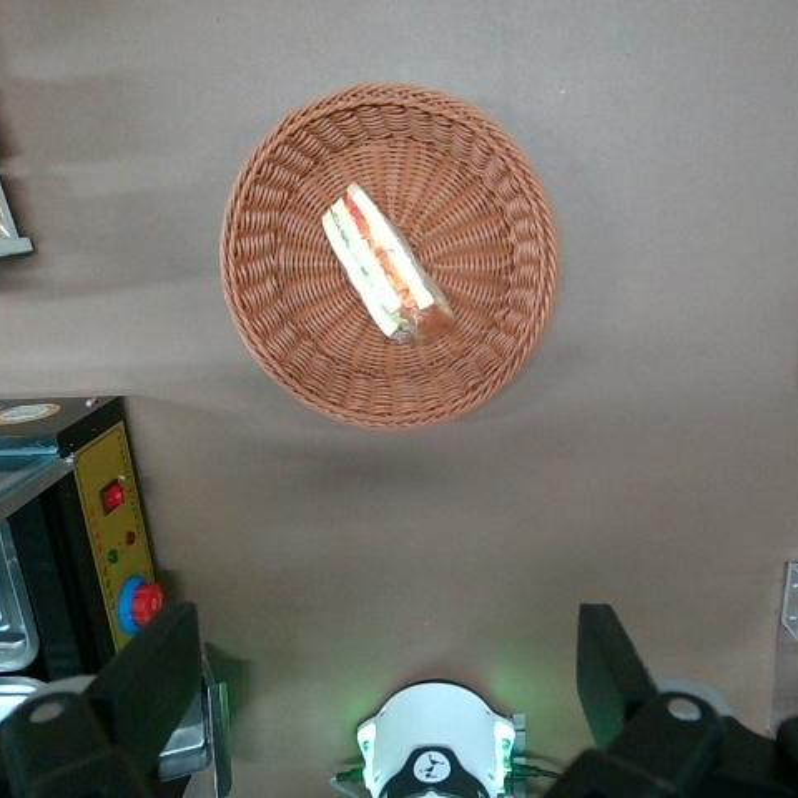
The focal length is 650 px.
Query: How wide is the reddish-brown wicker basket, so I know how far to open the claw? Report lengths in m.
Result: 0.291
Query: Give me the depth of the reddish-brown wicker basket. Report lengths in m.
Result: 0.581
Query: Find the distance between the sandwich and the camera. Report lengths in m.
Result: 0.514
